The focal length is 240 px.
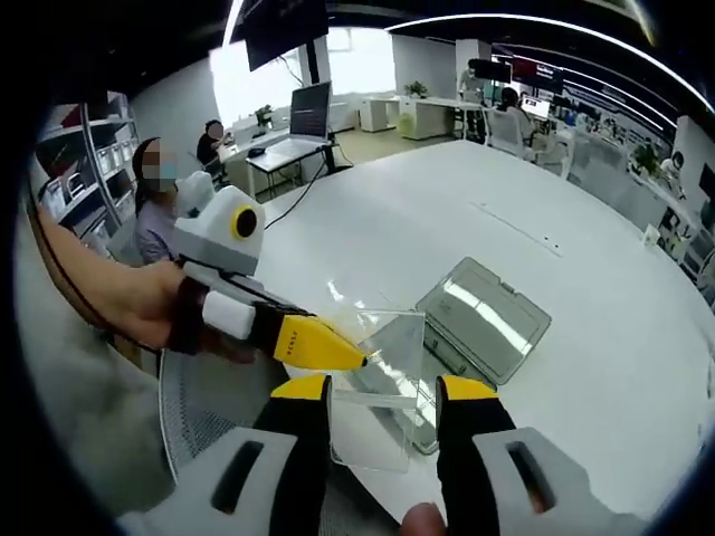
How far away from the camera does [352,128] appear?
4.230 m

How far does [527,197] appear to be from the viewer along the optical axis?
2.039 ft

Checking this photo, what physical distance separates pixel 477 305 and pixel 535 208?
0.491 m

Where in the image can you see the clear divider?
(374, 408)

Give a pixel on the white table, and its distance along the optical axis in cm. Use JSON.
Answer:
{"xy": [391, 212], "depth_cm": 58.2}

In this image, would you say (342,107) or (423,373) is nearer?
(423,373)

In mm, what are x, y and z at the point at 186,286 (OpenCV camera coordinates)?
(-121, 10, 113)

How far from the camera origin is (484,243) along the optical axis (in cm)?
47.4

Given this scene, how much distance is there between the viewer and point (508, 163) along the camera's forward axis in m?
0.843

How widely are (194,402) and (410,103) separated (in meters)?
4.235

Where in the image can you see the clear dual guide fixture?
[486, 318]

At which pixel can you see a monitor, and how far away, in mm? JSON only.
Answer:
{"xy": [310, 108], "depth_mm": 741}

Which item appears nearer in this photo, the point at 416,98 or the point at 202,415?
the point at 202,415

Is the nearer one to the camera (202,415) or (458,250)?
(202,415)

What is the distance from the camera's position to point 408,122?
339.4 cm

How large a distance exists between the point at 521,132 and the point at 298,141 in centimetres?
183.2

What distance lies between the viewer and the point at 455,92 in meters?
4.422

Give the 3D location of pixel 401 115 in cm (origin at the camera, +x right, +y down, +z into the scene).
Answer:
(43.6, -268.1, 339.9)

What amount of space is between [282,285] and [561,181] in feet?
3.689

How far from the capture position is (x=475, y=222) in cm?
53.1

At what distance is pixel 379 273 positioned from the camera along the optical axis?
0.439 meters
